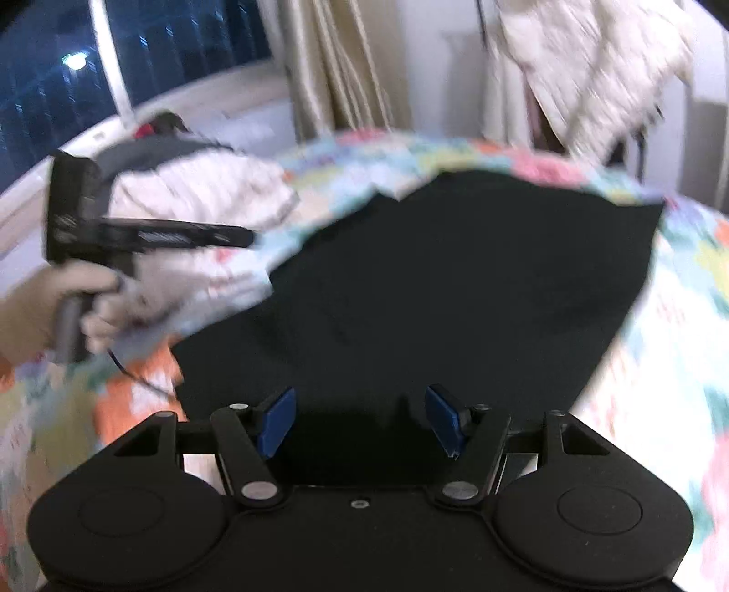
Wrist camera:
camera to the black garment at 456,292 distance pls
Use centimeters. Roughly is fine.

28 centimeters

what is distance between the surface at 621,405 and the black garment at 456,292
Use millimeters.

167 millimeters

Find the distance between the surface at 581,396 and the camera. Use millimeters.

190 millimeters

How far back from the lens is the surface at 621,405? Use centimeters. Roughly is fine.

19 centimeters

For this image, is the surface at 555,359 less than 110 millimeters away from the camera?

No

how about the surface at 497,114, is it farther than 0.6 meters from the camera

Yes

